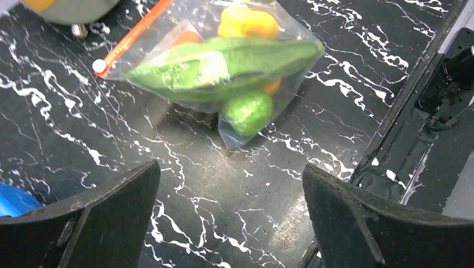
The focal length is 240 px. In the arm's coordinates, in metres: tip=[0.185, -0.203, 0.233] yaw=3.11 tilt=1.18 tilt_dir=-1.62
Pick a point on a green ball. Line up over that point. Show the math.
Green ball: pixel (247, 109)
Spot straight below the gripper: (227, 193)
Gap right in the picture: about 0.026 m
Gap up in the picture: about 0.104 m
Picture right, in the arm's axes = (cos(yaw), sin(yaw)) = (cos(3.11), sin(3.11)) = (-1.000, 0.032)
Picture up, in the arm's axes = (-sin(yaw), cos(yaw)) = (-0.032, -1.000)
Move = gap right * picture right + gap up * picture up = 0.026 * (-1.000, 0.032) + 0.104 * (-0.032, -1.000) = (-0.029, -0.103) m
New position = tip + move = (0.185, -0.203) + (-0.029, -0.103) = (0.156, -0.306) m
Distance to move = sqrt((-0.029)^2 + (-0.103)^2) = 0.107 m
Lined up already (within 0.02 m)? 0.107 >= 0.02, so no
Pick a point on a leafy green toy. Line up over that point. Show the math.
Leafy green toy: pixel (209, 71)
Spot straight below the gripper: (227, 193)
Gap right in the picture: about -0.022 m
Gap up in the picture: about 0.131 m
Picture right, in the arm's axes = (cos(yaw), sin(yaw)) = (cos(3.11), sin(3.11)) = (-1.000, 0.032)
Picture up, in the arm's axes = (-sin(yaw), cos(yaw)) = (-0.032, -1.000)
Move = gap right * picture right + gap up * picture up = -0.022 * (-1.000, 0.032) + 0.131 * (-0.032, -1.000) = (0.018, -0.132) m
New position = tip + move = (0.185, -0.203) + (0.018, -0.132) = (0.203, -0.335) m
Distance to move = sqrt(0.018^2 + (-0.132)^2) = 0.133 m
Lined up already (within 0.02 m)? 0.133 >= 0.02, so no
